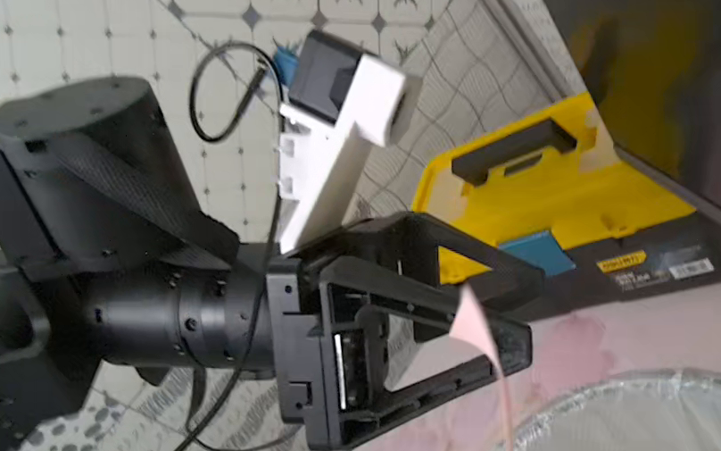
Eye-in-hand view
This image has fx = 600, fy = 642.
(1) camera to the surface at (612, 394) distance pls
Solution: About 28.5 cm.
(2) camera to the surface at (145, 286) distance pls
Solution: About 31.1 cm.
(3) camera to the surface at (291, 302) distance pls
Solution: About 26.3 cm.
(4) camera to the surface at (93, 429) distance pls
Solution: About 77.2 cm.
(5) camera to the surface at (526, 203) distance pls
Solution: About 58.6 cm.
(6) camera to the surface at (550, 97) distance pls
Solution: About 97.3 cm.
